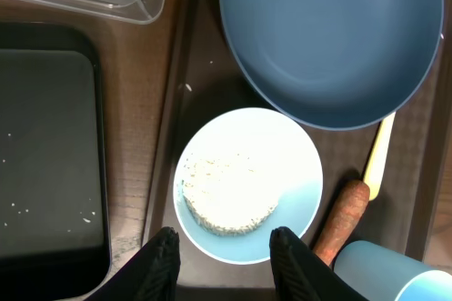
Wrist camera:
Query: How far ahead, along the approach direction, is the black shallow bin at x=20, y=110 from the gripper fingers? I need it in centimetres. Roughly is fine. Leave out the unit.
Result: 13
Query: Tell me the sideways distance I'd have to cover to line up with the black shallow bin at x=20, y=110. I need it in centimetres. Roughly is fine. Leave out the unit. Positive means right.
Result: -15
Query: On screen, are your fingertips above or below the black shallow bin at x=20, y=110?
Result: below
